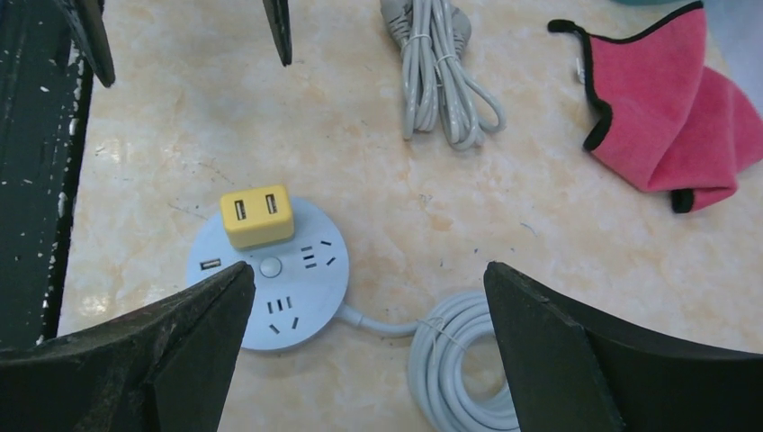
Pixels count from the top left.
(1) Want the yellow adapter at (255, 209) closer to the image centre? Push it from which side, left or right?
a. right
b. left
Solution: b.
(2) In standard image coordinates, is the x value of the yellow adapter at (255, 209) greater than half the image width?
a. no
b. yes
Solution: a.
